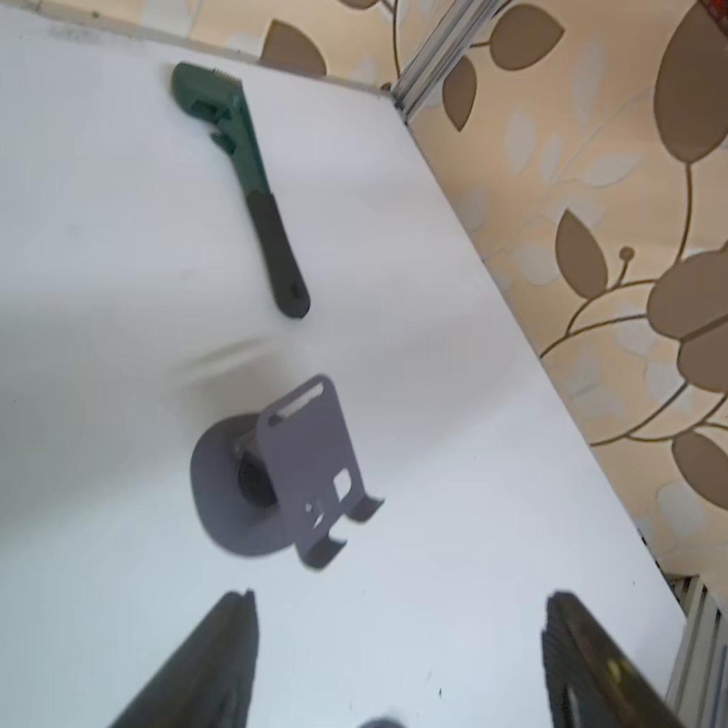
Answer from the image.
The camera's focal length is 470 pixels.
The gap between the jaw tips and the grey round-based metal phone stand at column 275, row 476 is about fifteen centimetres.
